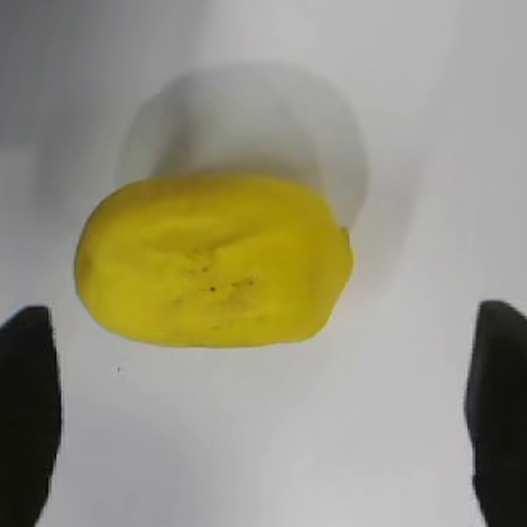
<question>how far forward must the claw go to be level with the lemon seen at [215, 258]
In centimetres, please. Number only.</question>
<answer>6.0</answer>
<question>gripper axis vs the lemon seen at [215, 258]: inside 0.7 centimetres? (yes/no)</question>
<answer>No.</answer>
